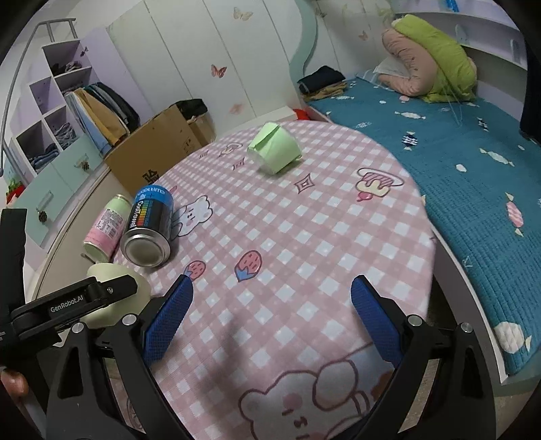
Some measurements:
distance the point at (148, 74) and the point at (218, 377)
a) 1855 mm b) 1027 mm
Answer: a)
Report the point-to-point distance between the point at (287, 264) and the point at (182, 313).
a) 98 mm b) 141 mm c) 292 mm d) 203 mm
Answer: a)
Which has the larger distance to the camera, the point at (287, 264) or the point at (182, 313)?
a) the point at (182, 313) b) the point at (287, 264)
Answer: b)
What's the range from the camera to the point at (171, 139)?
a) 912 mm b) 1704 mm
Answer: a)
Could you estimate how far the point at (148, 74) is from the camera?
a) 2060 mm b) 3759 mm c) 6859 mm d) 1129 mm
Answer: d)
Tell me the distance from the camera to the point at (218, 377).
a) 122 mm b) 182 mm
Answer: a)
